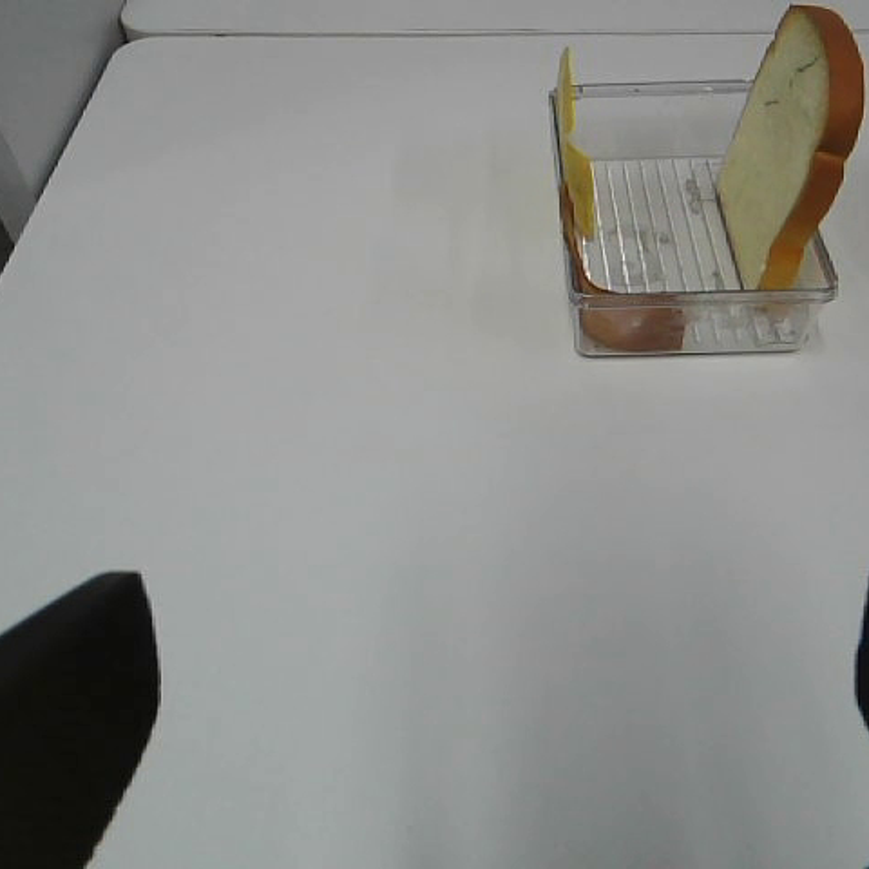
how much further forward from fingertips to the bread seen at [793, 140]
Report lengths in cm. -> 36.2 cm.
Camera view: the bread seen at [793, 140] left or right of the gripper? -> Right.
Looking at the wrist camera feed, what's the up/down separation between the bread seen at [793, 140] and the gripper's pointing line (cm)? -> Up by 3.2 cm.
